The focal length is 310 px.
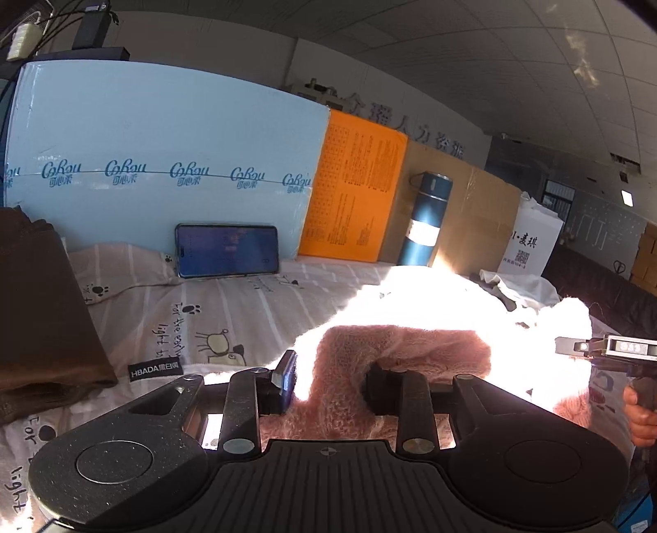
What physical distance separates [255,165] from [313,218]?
0.189 metres

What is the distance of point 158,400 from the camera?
7.7 cm

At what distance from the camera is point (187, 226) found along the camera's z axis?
0.374 meters

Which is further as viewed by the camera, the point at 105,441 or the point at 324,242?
the point at 324,242

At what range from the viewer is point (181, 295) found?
0.992ft

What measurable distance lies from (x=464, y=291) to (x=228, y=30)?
13.618 ft

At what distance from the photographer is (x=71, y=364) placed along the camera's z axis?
0.140m

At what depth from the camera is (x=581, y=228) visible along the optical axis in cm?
482.1

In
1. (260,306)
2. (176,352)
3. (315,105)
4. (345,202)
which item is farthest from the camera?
(345,202)

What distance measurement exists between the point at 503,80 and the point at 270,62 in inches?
116.66

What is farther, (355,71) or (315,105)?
(355,71)

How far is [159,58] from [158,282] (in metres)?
3.907

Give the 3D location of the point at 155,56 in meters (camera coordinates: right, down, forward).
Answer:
(-2.073, -2.708, 2.461)

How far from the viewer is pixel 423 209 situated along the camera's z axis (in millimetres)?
576

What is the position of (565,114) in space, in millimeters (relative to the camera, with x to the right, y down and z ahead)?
(3075, -2204, 2634)

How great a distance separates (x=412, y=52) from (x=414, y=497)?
4155 millimetres

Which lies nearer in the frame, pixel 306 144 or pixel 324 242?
pixel 306 144

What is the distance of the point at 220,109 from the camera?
336 millimetres

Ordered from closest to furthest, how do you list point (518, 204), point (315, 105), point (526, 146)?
point (315, 105)
point (518, 204)
point (526, 146)

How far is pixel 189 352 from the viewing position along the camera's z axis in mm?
231

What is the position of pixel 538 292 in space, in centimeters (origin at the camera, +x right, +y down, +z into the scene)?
(52.4, 2.3, 64.0)

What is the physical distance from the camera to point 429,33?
227.4 centimetres

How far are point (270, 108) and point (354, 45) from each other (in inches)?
156.86
